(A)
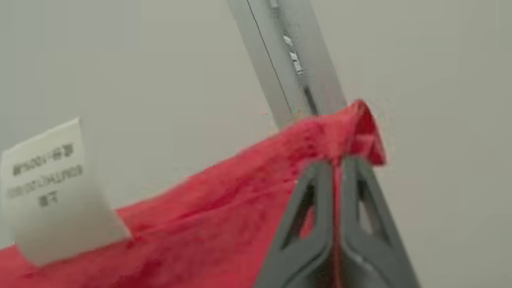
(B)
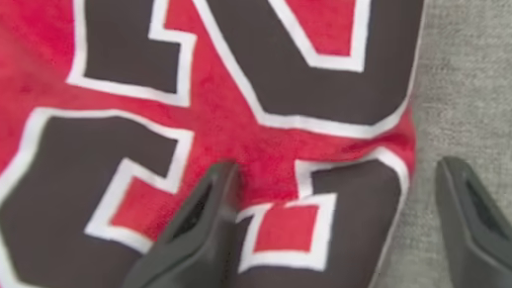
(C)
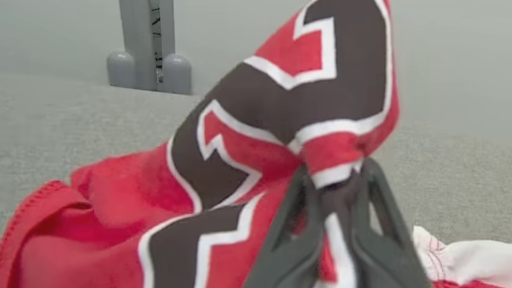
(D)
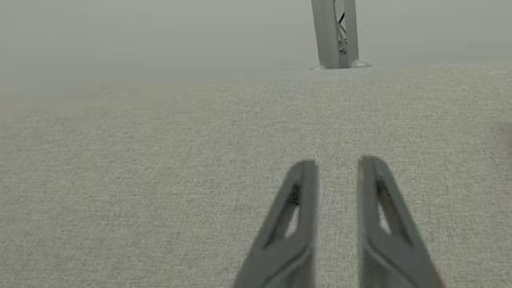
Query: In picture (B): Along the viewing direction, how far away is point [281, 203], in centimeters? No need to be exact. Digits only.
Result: 10
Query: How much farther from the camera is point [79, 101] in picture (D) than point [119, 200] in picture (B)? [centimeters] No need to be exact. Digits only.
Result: 42
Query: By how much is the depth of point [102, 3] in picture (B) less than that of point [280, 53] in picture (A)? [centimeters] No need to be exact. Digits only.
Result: 32
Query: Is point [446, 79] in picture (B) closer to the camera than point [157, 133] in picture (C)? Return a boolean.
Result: True
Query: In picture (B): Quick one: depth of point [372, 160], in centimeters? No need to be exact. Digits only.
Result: 9
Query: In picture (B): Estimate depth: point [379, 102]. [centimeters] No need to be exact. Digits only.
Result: 9
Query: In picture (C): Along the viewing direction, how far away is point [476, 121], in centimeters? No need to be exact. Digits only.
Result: 68
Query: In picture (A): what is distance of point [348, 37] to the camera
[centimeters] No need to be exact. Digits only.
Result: 41
